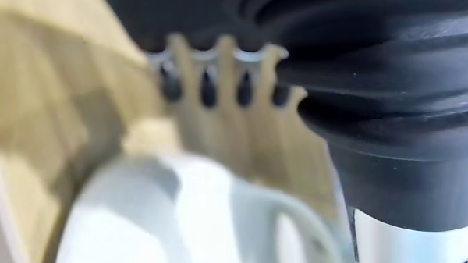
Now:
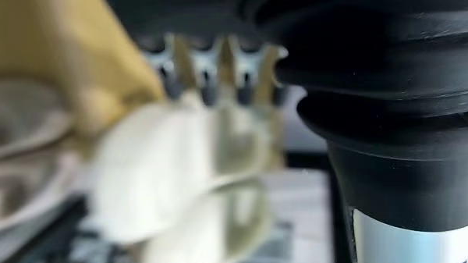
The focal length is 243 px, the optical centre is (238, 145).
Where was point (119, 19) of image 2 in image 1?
on the gripper
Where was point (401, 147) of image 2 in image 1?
on the gripper
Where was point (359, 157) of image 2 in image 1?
on the gripper
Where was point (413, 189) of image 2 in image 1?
on the gripper
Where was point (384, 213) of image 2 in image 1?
on the gripper
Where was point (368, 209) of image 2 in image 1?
on the gripper
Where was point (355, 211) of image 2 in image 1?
on the gripper
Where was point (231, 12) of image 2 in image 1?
on the gripper
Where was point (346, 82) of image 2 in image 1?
on the gripper
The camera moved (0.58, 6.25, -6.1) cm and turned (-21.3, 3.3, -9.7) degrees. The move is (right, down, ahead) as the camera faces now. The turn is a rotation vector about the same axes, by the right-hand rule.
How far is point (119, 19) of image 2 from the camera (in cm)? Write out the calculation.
In image 1: it moves with the camera, so can't triangulate
Estimated depth ≈ 8.4 cm
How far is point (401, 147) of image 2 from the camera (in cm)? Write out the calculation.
In image 1: it moves with the camera, so can't triangulate
Estimated depth ≈ 6.4 cm
